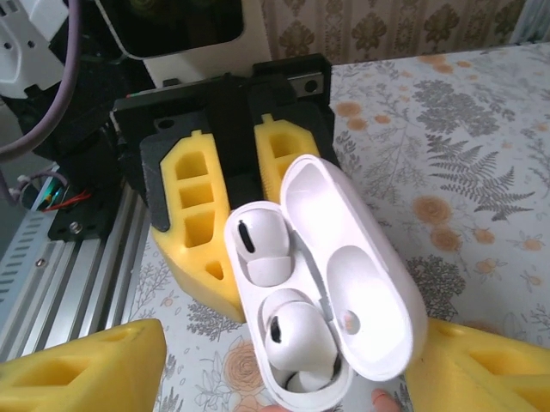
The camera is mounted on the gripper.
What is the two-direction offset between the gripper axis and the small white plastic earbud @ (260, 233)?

0.2 in left / 1.1 in up

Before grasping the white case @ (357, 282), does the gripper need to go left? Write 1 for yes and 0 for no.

0

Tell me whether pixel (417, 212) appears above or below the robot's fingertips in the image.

above

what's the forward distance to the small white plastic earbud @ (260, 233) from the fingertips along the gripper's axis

0.3 in

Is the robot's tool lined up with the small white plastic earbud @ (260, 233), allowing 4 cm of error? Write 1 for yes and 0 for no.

1

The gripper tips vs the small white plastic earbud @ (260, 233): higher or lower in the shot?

lower

